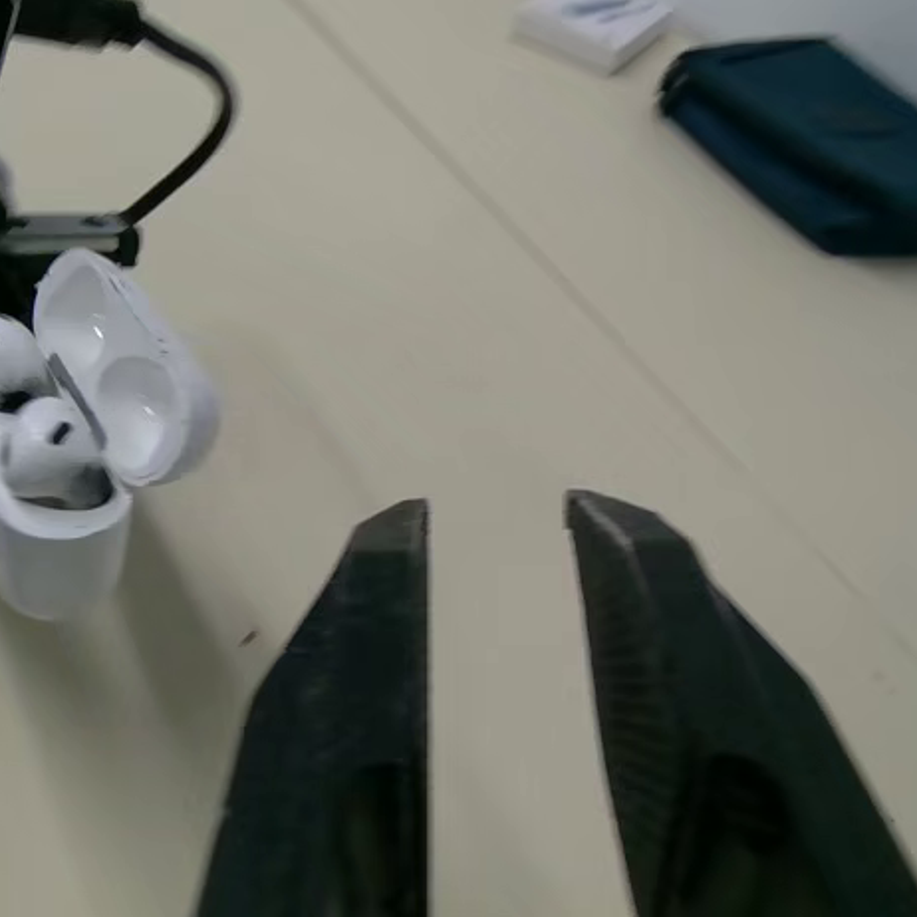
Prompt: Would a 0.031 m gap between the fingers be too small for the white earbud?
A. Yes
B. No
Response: B. No

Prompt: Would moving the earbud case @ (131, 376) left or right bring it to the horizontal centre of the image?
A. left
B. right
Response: B. right

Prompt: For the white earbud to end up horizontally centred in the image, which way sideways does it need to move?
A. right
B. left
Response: A. right

